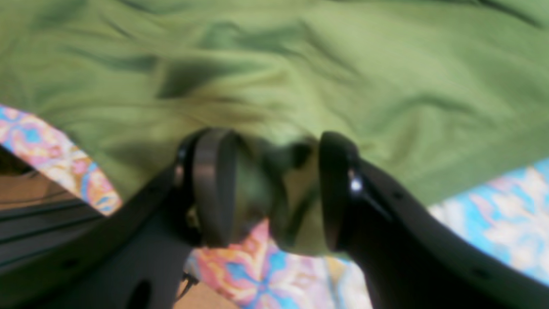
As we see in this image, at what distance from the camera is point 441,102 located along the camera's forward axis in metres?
0.172

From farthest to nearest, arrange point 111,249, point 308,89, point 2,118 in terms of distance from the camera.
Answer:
point 2,118
point 308,89
point 111,249

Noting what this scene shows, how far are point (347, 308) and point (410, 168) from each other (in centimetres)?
10.2

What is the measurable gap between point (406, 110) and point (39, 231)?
36.4cm

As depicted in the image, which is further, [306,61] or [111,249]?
[306,61]

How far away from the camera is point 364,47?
0.177 meters

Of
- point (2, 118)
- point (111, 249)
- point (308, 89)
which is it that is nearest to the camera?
point (111, 249)

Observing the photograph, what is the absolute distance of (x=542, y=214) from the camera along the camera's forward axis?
0.165 m

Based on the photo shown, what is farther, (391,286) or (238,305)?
(238,305)

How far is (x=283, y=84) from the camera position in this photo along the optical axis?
16.8 centimetres

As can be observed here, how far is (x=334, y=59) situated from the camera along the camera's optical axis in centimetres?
17.5

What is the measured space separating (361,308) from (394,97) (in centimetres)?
13.8

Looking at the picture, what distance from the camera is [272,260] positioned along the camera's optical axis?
0.193m

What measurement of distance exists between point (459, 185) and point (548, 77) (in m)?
0.079

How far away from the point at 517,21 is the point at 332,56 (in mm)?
110

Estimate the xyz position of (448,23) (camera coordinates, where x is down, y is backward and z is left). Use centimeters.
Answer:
(-8.1, -17.6, -10.7)

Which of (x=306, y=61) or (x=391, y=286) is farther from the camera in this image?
(x=306, y=61)

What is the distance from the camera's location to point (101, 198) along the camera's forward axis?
22.0cm

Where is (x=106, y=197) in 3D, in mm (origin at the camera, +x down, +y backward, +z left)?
(34, -219, 133)

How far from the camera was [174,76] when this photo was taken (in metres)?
0.173

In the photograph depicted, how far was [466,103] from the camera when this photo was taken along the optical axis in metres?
0.170

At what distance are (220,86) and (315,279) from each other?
0.140m

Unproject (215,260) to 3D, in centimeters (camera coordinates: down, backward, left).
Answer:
(7.6, -19.9, 4.2)
